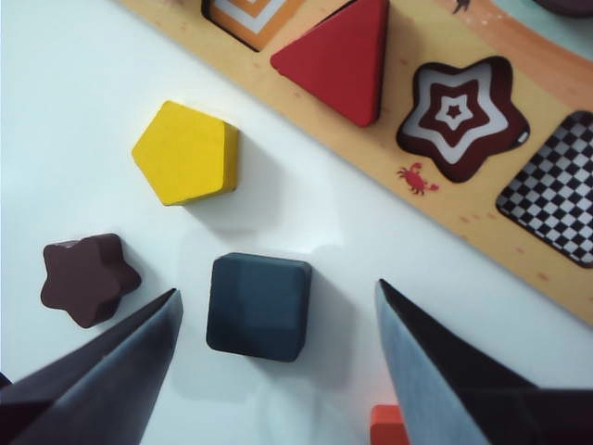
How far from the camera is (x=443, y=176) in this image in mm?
125

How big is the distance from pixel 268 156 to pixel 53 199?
0.290ft

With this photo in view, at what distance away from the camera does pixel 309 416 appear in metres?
0.153

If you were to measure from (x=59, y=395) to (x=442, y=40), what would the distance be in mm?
117

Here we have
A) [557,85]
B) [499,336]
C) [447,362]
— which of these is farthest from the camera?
[499,336]

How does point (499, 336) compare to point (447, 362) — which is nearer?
point (447, 362)

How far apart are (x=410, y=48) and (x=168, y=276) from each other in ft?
0.370

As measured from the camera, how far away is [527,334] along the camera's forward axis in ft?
0.431

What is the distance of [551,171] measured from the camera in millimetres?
118

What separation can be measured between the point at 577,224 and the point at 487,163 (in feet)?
0.100

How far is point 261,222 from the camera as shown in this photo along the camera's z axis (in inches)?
5.86

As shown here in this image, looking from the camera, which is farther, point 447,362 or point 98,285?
point 98,285

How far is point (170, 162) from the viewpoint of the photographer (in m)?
0.141

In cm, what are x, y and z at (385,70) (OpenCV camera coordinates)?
(2.4, -4.3, 12.1)

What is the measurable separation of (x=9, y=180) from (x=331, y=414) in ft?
0.503

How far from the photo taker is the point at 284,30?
0.128 meters

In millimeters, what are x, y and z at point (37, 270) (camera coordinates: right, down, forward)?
(-106, 20, 170)

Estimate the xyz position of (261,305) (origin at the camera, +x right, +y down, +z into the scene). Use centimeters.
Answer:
(-1.3, 2.7, 13.7)

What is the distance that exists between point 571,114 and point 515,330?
0.216 feet

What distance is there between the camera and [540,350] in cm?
13.1

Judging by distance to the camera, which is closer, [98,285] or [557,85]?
[557,85]

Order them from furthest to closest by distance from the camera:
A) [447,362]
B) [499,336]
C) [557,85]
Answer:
[499,336], [557,85], [447,362]

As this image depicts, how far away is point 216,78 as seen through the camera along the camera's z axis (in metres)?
0.143
